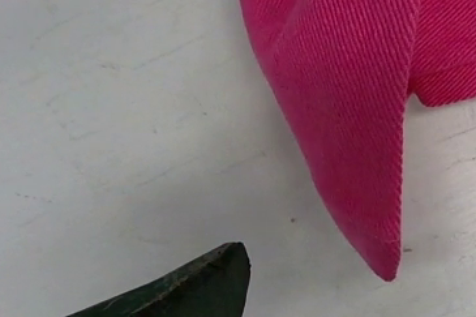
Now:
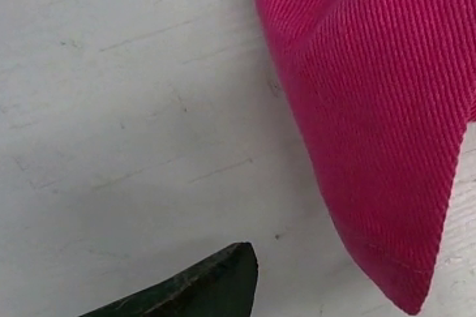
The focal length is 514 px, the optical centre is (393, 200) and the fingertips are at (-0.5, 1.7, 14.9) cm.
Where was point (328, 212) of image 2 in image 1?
[317, 193]
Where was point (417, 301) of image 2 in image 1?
[390, 268]
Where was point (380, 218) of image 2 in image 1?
[351, 195]
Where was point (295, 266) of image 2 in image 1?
[310, 246]
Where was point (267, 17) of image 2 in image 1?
[252, 27]
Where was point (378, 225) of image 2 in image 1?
[351, 201]
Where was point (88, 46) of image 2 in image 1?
[122, 67]
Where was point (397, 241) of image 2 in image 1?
[365, 215]
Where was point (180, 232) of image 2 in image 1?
[209, 220]
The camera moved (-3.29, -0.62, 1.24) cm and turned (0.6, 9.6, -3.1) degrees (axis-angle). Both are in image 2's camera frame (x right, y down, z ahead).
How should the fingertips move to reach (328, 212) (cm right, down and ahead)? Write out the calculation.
In image 1: (317, 193)
Lens distortion: small
Without the rotation = (317, 193) rotated by (-0.6, -9.6, 3.1) degrees = (226, 192)
Shift in x = 226 - 328 = -102 px
Pixels from centre = 226 - 393 = -167 px
Depth = (focal length * move right - pixels from centre * move ahead) / shift = (514 * (-3.29) - (-167) * 1.24) / (-102) = (-1691.06 - (-207.08)) / (-102) = -1483.98 / (-102) = 14.5 cm
Right of the camera = (x - centre x) * depth / focal length = (328 - 393) * 14.5 / 514 = -1.8 cm
Down from the camera = (y - centre y) * depth / focal length = (212 - 200) * 14.5 / 514 = 0.3 cm
From the fingertips = (right, down, depth) - fingertips = (-1.8, 0.3, 14.5) - (-0.5, 1.7, 14.9) = (-1.3, -1.4, -0.4) cm
Between the fingers? maybe
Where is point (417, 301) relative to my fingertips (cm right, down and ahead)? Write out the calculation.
In image 1: (390, 268)
Lens distortion: small
Without the rotation = (390, 268) rotated by (-0.6, -9.6, 3.1) degrees = (299, 272)
Shift in x = 299 - 417 = -118 px
Pixels from centre = 299 - 393 = -94 px
Depth = (focal length * move right - pixels from centre * move ahead) / shift = (514 * (-3.29) - (-94) * 1.24) / (-118) = (-1691.06 - (-116.56)) / (-118) = -1574.5 / (-118) = 13.3 cm
Right of the camera = (x - centre x) * depth / focal length = (417 - 393) * 13.3 / 514 = 0.6 cm
Down from the camera = (y - centre y) * depth / focal length = (301 - 200) * 13.3 / 514 = 2.6 cm
From the fingertips = (right, down, depth) - fingertips = (0.6, 2.6, 13.3) - (-0.5, 1.7, 14.9) = (1.1, 0.9, -1.6) cm
Between the fingers? yes
